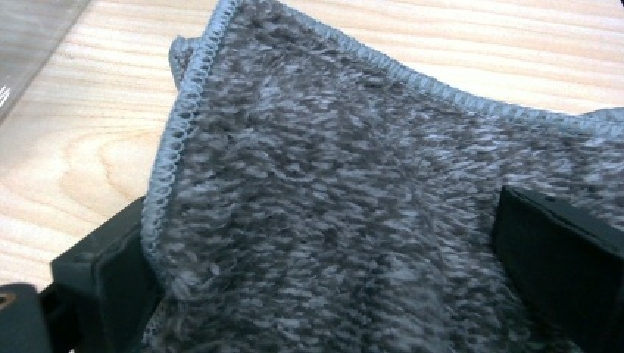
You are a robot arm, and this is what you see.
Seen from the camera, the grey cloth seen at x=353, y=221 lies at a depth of 7.3 cm.
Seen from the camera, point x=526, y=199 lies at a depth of 7.1 cm.
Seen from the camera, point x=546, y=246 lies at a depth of 6.7 cm.
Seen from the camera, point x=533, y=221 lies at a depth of 6.9 cm.
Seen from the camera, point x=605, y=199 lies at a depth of 8.2 cm.
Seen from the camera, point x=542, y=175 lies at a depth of 8.5 cm.
